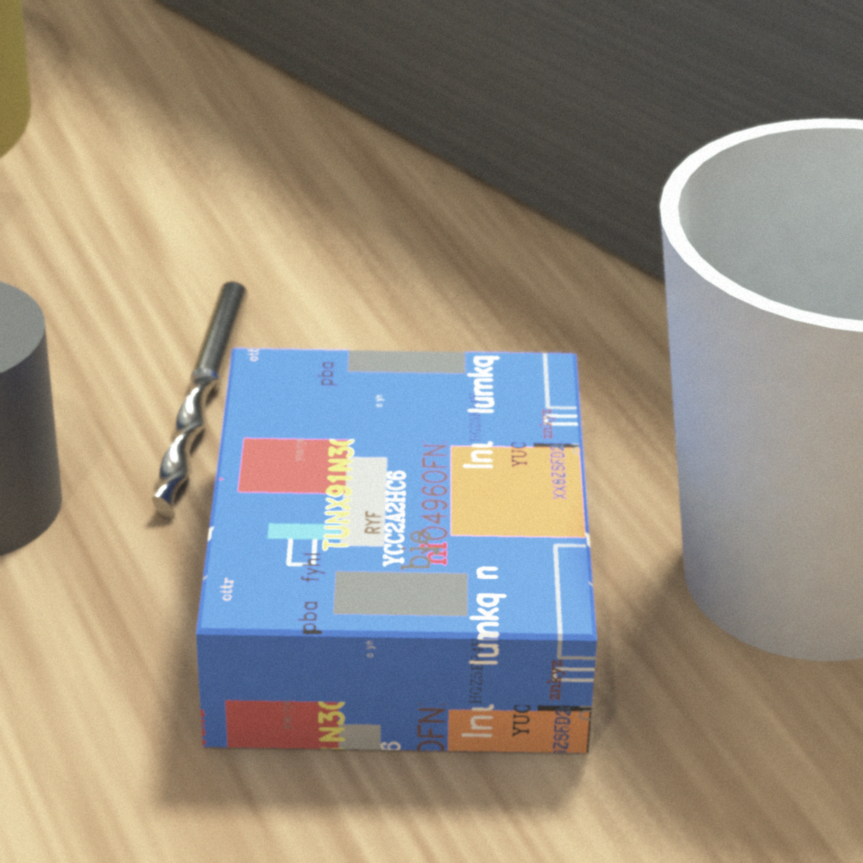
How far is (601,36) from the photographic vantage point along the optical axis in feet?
1.751

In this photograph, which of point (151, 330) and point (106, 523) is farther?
point (151, 330)

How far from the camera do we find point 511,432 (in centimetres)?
46.1

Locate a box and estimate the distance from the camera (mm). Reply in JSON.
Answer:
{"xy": [399, 555], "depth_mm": 431}

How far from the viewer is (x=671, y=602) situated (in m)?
0.465

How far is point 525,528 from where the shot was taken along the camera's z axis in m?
0.438

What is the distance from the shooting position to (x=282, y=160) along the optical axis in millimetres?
597

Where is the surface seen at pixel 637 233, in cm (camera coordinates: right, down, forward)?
(4.7, -4.6, 55.2)

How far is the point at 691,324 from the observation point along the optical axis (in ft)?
1.373

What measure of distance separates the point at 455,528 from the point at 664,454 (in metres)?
0.081

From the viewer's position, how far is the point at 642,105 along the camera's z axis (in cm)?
53.3

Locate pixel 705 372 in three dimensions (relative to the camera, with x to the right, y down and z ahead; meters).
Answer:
(0.048, -0.010, 0.421)

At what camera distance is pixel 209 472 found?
1.627 ft

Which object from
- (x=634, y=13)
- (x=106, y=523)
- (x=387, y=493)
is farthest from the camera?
(x=634, y=13)

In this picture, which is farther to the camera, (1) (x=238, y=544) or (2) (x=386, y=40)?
(2) (x=386, y=40)

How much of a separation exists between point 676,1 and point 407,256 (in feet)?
0.302

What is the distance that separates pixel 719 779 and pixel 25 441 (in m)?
0.147

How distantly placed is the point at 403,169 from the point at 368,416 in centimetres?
14.4
